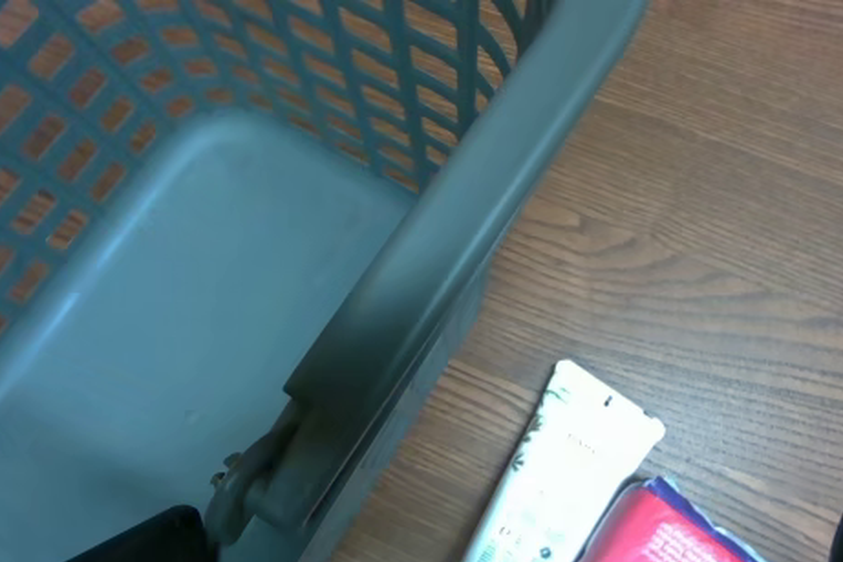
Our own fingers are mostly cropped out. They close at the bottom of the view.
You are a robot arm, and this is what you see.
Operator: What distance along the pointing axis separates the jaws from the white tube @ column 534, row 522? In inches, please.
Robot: About 6.9 inches.
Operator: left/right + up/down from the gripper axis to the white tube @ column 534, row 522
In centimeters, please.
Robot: Right 1.5 centimeters and down 16.5 centimeters.
